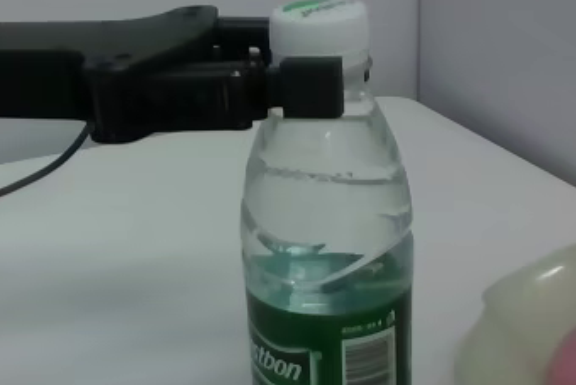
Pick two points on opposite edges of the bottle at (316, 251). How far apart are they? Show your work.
True size ≈ 5.8 cm
Opposite edges: (243, 251), (412, 251)
Size in pixels = 412 - 243 = 169 px
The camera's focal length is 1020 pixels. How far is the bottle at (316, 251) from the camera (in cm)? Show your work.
Depth = focal length · true size / size in pixels = 1020 · 5.8 / 169 = 35.0 cm
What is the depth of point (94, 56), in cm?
33.1
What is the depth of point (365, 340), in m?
0.350
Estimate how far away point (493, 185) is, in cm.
63.2
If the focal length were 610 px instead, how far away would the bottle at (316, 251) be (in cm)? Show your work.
Depth = focal length · true size / size in pixels = 610 · 5.8 / 169 = 20.9 cm
